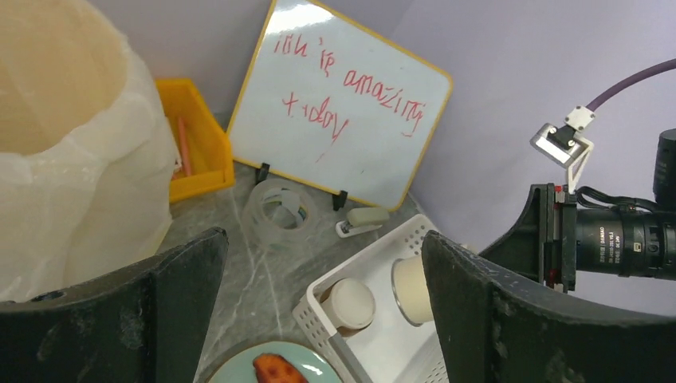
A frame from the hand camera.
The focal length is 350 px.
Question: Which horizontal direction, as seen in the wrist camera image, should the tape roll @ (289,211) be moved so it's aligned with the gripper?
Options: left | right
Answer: right

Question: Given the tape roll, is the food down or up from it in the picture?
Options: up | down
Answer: down

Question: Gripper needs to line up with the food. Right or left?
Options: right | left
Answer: left

